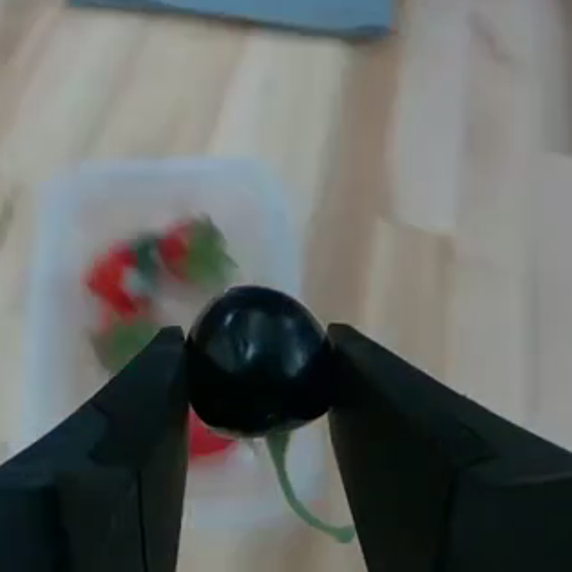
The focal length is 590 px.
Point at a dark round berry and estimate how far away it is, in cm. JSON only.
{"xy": [254, 361], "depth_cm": 9.2}
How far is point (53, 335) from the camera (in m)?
0.311
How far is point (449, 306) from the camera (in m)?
0.324
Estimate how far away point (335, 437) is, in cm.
9.4
